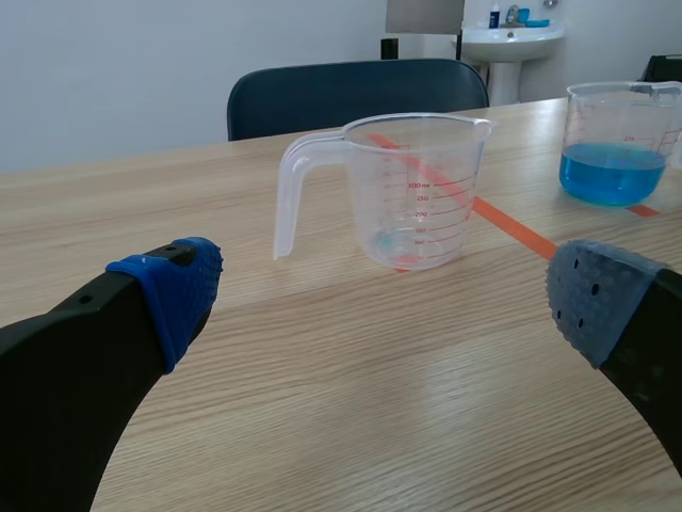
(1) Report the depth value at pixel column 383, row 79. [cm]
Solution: approx. 70.8 centimeters
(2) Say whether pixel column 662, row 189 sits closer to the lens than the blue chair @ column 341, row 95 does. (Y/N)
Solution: Y
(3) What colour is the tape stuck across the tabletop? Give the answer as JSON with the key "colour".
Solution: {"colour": "orange"}
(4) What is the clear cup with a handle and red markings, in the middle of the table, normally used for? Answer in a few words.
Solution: Measuring liquids
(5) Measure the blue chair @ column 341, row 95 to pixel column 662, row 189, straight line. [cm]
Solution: approx. 48.2 centimeters
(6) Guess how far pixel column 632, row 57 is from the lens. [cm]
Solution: approx. 208.7 centimeters
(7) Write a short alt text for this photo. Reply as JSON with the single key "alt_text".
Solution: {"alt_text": "Two clear plastic measuring cups on a wooden table, seen between the fingers of a gripper"}
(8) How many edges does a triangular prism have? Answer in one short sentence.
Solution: A triangular prism has nine edges.
